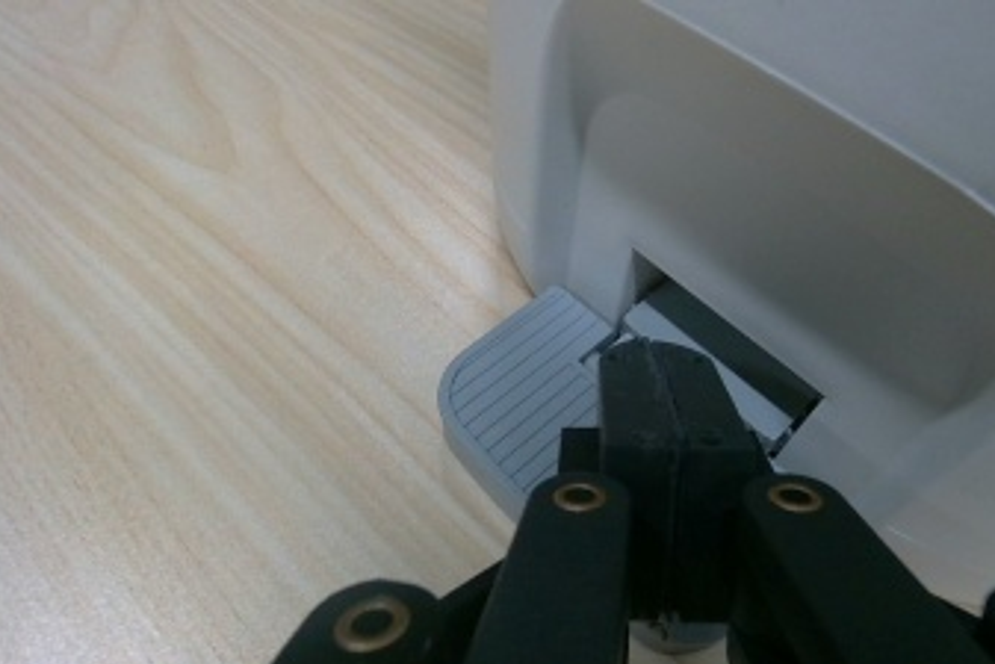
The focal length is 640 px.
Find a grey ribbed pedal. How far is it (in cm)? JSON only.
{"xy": [518, 391], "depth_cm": 11.3}
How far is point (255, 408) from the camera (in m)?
0.12
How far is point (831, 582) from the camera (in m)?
0.06
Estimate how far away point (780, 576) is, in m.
0.06
